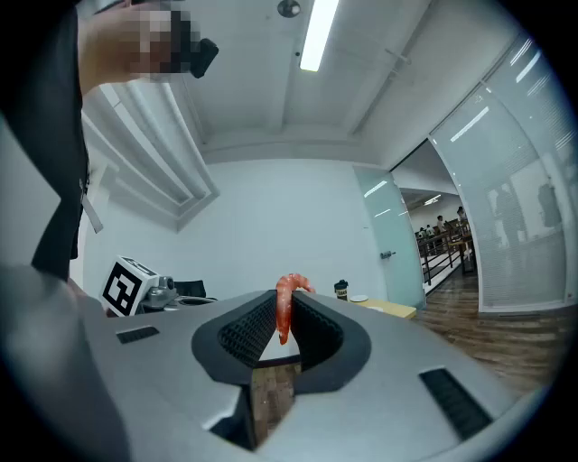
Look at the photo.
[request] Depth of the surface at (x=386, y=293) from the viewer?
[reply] About 1354 mm from the camera.
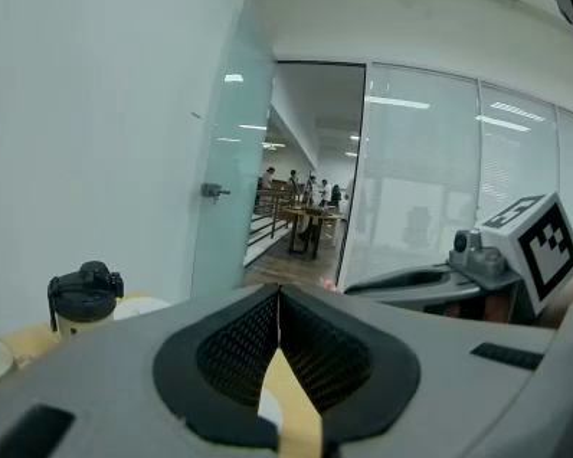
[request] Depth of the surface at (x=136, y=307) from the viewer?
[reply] About 487 mm from the camera.
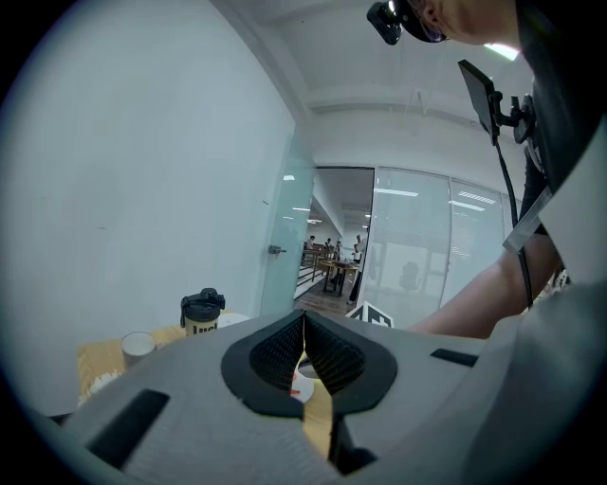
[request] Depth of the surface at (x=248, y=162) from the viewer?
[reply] About 950 mm from the camera.
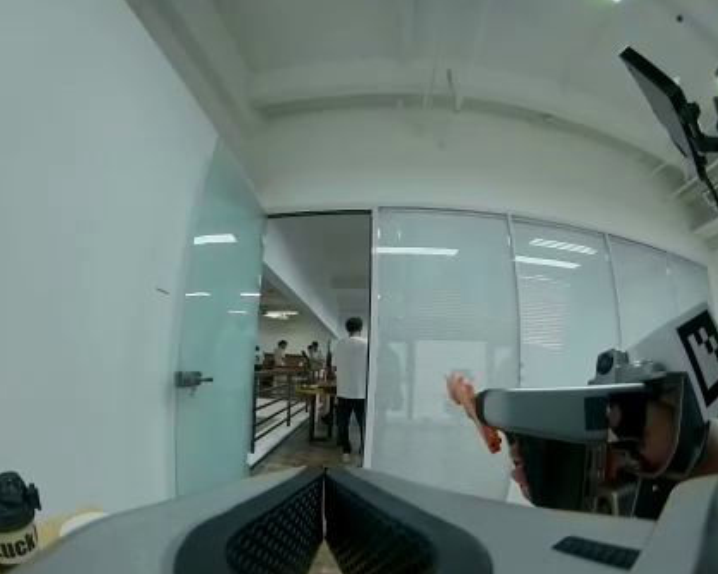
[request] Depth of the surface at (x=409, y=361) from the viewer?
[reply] About 1773 mm from the camera.
